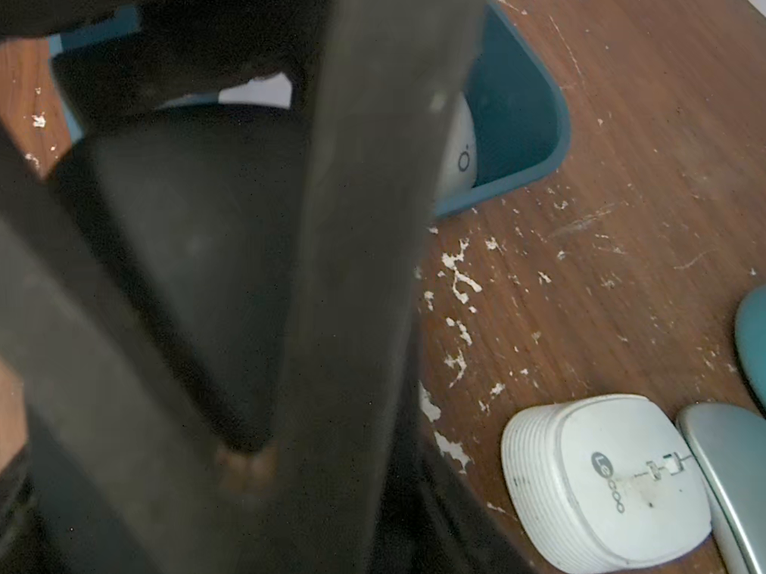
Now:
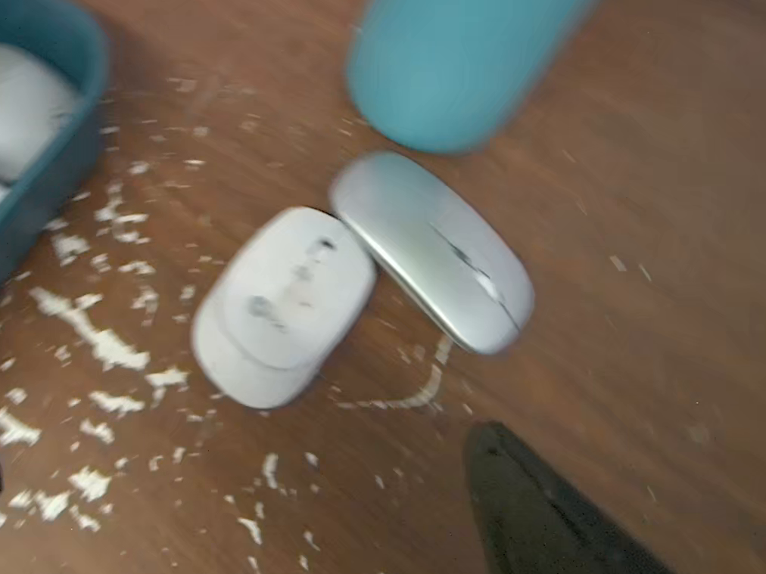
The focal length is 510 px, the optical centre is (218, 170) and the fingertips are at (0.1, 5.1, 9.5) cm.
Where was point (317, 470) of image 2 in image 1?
out of view
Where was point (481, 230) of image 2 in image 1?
out of view
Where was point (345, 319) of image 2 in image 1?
[678, 551]
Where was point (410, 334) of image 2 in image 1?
out of view
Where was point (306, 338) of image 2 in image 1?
[634, 536]
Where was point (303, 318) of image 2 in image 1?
[642, 516]
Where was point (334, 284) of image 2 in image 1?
[676, 509]
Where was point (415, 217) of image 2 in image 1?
out of view
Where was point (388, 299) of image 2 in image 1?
[702, 564]
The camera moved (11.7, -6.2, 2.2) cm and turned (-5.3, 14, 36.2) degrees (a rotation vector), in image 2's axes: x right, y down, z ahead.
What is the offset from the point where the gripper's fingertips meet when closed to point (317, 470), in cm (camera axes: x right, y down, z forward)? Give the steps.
In image 1: out of view, so can't triangulate
Estimated depth ≈ 22.8 cm
Right of the camera ≈ 4.4 cm
Down from the camera ≈ 12.6 cm
Offset = (right, down, depth) − fingertips = (4.4, 12.6, 22.8) − (0.1, 5.1, 9.5) = (4.3, 7.5, 13.3) cm
Between the fingers? no
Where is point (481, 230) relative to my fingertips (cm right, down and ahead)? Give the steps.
In image 1: out of view, so can't triangulate
Estimated depth ≈ 26.6 cm
Right of the camera ≈ 13.7 cm
Down from the camera ≈ 2.9 cm
Offset = (right, down, depth) − fingertips = (13.7, 2.9, 26.6) − (0.1, 5.1, 9.5) = (13.6, -2.2, 17.1) cm
Between the fingers? no
